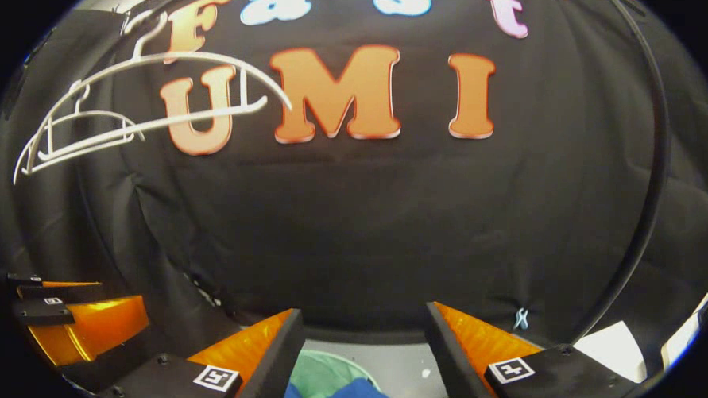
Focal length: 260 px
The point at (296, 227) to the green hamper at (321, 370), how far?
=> roughly 53.5 centimetres
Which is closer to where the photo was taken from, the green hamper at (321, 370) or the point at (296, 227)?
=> the green hamper at (321, 370)
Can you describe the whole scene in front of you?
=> I'm facing a black fabric backdrop with colourful letters on it, including large orange ones spelling UMI. White clothes hangers are at the upper left, and my two gripper fingers with orange parts are at the bottom. Between the fingers I can see part of a round green container with something blue in it.
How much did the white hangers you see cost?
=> I can't tell from a photo.
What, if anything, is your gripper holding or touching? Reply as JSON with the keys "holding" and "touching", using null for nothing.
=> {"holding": null, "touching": null}
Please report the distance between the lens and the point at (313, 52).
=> roughly 63.5 centimetres
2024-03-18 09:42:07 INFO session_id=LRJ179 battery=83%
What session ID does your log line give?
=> LRJ179
